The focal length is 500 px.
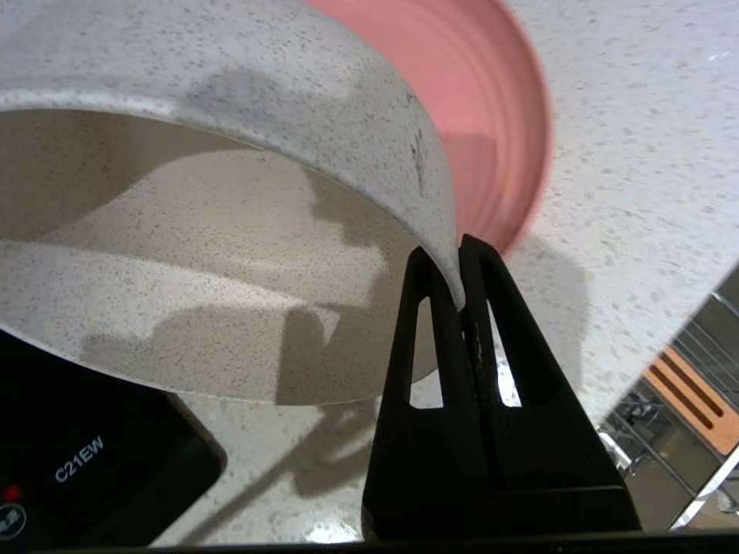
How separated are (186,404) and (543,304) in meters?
0.163

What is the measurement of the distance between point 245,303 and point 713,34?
0.273 meters

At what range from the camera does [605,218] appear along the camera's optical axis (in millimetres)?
231

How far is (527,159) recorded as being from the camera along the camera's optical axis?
21.9 cm

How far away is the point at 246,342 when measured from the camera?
7.61 inches

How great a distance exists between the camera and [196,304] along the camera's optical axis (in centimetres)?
19.3

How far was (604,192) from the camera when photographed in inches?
9.21

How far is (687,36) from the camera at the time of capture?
250mm

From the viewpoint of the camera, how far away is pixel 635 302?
222 mm

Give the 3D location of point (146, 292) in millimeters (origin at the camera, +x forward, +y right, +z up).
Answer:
(185, -78, -6)

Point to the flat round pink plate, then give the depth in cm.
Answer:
(475, 116), 23.8 cm

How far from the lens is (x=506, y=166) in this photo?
0.227 metres

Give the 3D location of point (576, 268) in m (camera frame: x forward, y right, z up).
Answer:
(0.227, 0.097, 0.004)

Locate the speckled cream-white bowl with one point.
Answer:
[175,255]

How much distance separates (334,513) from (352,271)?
0.103 m
